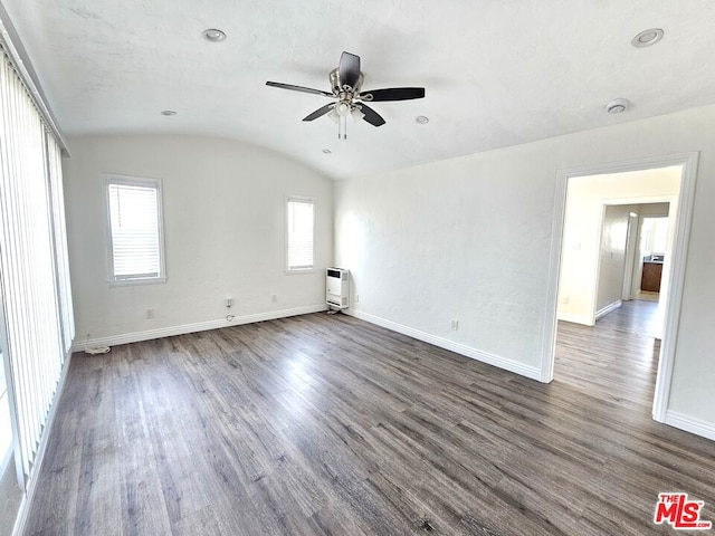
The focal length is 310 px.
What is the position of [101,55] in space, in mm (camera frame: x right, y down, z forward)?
(-1959, -1626, 2393)

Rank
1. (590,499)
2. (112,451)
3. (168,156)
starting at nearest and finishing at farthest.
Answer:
(590,499) → (112,451) → (168,156)

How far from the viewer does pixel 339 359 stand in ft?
12.9

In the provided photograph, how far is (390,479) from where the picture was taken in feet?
6.56

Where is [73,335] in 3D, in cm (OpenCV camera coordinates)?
(-331, 79, 365)

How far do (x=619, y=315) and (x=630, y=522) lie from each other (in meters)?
5.67

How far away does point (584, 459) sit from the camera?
2.21 m

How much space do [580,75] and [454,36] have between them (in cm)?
102

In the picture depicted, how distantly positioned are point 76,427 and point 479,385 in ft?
11.8

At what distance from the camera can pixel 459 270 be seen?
4.12 metres

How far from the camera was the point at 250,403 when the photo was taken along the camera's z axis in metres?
2.88

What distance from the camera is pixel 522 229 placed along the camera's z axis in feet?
11.4

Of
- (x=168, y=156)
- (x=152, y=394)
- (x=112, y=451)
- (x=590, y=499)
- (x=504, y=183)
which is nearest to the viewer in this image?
(x=590, y=499)

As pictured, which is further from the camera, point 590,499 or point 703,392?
point 703,392

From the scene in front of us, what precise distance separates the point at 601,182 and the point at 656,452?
4439 mm

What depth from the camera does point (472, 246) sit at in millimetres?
3963

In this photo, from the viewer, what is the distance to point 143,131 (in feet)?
13.4

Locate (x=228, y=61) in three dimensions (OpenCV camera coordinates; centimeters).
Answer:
(-107, -172, 261)

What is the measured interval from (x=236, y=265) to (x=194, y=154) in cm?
177

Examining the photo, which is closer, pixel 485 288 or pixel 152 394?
pixel 152 394

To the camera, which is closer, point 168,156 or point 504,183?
point 504,183

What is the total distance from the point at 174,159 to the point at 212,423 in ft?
12.2

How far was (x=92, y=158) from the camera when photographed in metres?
3.96
